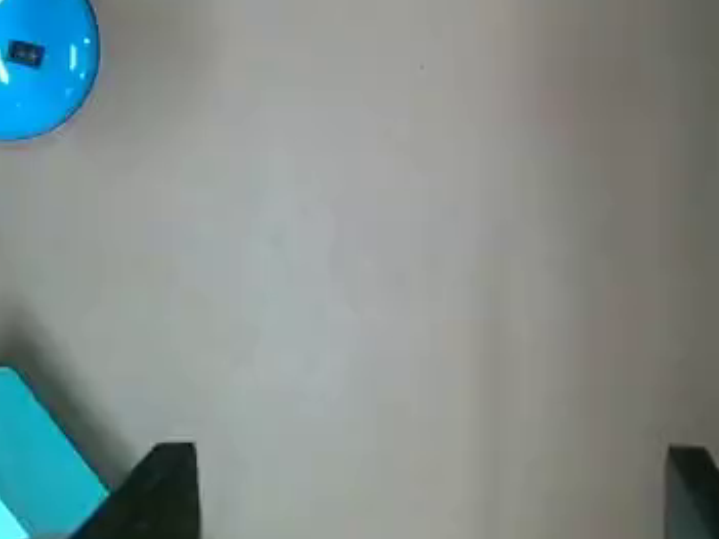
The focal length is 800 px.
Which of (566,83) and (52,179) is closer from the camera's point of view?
(566,83)

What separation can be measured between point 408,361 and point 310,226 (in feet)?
0.417

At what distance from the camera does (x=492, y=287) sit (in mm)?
593

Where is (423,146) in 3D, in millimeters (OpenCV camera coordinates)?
(47, -89, 572)

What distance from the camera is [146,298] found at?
0.631 metres

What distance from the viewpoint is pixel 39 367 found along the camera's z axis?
65.8cm

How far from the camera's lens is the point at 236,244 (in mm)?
610

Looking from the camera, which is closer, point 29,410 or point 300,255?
point 300,255

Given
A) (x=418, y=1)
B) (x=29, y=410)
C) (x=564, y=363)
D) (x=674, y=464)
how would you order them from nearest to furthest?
1. (x=674, y=464)
2. (x=418, y=1)
3. (x=564, y=363)
4. (x=29, y=410)

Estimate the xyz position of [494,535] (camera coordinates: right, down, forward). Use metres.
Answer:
(0.110, 0.213, 0.646)

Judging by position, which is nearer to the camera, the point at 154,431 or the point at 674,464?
the point at 674,464

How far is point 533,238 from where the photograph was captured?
1.900 feet

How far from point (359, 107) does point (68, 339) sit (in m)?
0.286

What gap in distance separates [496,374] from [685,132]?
0.755 ft

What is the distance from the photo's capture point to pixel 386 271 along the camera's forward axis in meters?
0.601

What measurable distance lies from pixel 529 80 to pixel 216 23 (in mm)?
226

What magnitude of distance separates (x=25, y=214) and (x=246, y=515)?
0.287 m

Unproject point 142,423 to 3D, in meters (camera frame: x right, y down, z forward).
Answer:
(-0.165, 0.117, 0.659)

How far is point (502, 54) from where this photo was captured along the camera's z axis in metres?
0.547

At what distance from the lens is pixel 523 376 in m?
0.608

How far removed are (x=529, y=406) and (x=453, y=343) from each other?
0.078 m

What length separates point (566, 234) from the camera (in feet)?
1.886

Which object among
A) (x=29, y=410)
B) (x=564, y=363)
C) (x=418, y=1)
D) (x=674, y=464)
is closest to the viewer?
(x=674, y=464)
